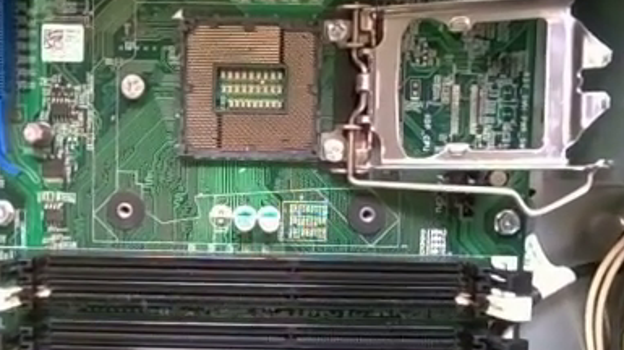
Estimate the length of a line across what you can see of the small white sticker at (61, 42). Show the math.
Physical size ≈ 1.2 cm
Edges: (42, 42), (83, 42)
Apparent size = 83 - 42 = 41 px
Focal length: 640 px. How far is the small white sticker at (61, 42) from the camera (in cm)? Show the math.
Distance = focal length × physical size / apparent size = 640 × 1.2 / 41 = 18.7 cm
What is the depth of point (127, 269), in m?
0.20
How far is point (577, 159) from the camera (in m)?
0.17
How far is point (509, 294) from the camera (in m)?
0.18
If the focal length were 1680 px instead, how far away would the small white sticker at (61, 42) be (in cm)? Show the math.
Distance = focal length × physical size / apparent size = 1680 × 1.2 / 41 = 49.2 cm
